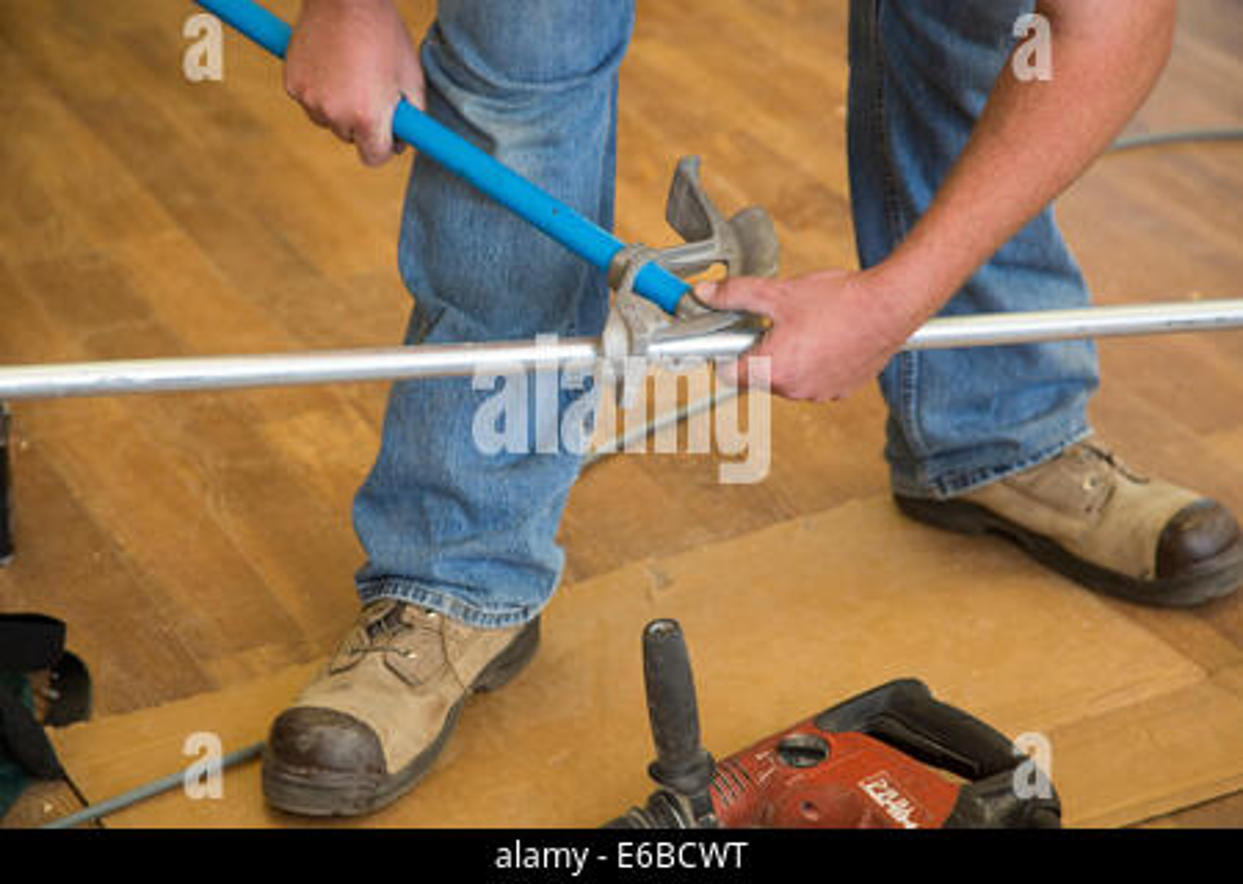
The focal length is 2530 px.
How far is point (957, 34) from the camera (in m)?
2.033
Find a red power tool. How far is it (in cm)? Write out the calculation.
Location: (835, 763)
Endpoints: (658, 747), (1051, 785)
Size in the image = √((1051 − 658)² + (785 − 747)²) = 395 px
Real size ≈ 28.5 cm
Depth = focal length × real size ÷ size in the image = 2530 × 28.5 ÷ 395 = 182.5 cm
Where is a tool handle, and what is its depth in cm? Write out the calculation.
Location: (923, 730)
Endpoints: (824, 711), (1020, 761)
Size in the image = √((1020 − 824)² + (761 − 711)²) = 202 px
Real size ≈ 15.0 cm
Depth = focal length × real size ÷ size in the image = 2530 × 15.0 ÷ 202 = 187.9 cm
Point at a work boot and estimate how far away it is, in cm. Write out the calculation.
Location: (385, 708)
Endpoints: (269, 802), (537, 620)
Size in the image = √((537 − 269)² + (802 − 620)²) = 324 px
Real size ≈ 25.2 cm
Depth = focal length × real size ÷ size in the image = 2530 × 25.2 ÷ 324 = 196.8 cm
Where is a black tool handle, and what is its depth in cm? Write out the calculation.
Location: (675, 711)
Endpoints: (658, 620), (689, 796)
Size in the image = √((689 − 658)² + (796 − 620)²) = 179 px
Real size ≈ 12.6 cm
Depth = focal length × real size ÷ size in the image = 2530 × 12.6 ÷ 179 = 178.1 cm
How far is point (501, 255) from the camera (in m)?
1.932
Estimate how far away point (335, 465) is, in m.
2.356
